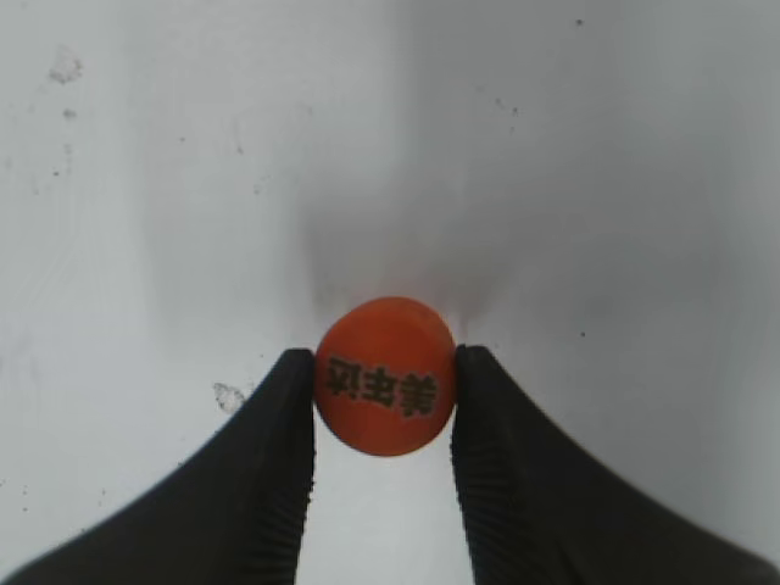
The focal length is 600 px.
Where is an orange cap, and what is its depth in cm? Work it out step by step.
Position in the image: (386, 374)
Edges: (385, 297), (385, 456)
Size in the image = 456 − 297 = 159 px
Real size ≈ 3.0 cm
Distance from the camera = focal length × real size / size in the image = 600 × 3.0 / 159 = 11.3 cm
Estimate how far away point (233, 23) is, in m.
0.12
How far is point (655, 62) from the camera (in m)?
0.12
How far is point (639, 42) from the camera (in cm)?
11.8
